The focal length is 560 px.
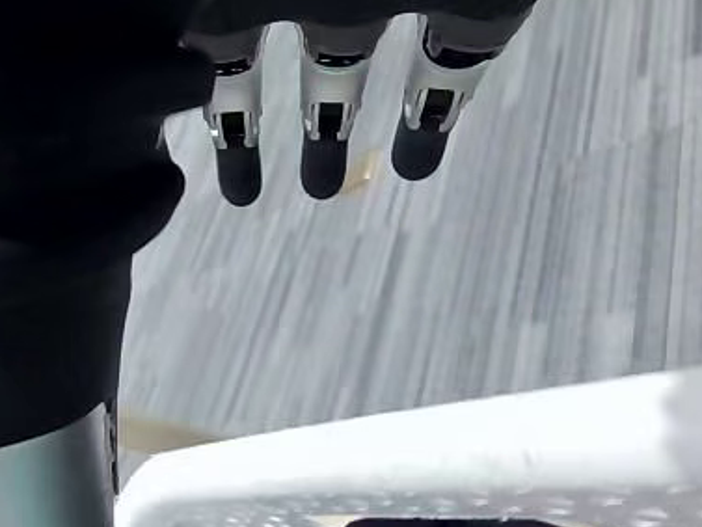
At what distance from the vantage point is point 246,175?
17.3 cm

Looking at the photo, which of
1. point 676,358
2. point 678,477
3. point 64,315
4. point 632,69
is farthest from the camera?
point 632,69

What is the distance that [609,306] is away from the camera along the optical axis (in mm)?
719

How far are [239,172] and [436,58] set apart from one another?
6.6cm

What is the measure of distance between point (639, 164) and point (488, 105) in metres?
0.364

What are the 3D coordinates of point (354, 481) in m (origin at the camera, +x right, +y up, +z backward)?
(0.001, -0.063, -0.158)

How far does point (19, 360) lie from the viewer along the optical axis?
0.049 metres

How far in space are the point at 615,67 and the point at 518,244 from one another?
0.306m

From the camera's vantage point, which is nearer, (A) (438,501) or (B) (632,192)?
(A) (438,501)

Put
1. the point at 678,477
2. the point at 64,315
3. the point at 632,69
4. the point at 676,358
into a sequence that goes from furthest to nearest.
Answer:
the point at 632,69
the point at 676,358
the point at 678,477
the point at 64,315

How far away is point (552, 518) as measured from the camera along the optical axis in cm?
14.6

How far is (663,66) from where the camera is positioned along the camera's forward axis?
87.2 cm

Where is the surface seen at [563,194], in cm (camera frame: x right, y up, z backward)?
(29.5, 9.4, -86.4)

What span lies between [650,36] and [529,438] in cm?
96.0

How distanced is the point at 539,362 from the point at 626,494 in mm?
647

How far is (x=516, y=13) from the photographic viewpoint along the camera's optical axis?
0.095m

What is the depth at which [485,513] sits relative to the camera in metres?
0.150

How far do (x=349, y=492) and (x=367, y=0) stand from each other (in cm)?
13.3

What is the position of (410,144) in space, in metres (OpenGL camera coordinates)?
(0.016, 0.033, -0.166)

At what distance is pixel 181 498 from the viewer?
206mm

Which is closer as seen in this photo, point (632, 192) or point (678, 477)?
point (678, 477)

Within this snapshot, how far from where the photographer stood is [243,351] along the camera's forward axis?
125.4cm

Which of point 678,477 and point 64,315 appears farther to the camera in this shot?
point 678,477
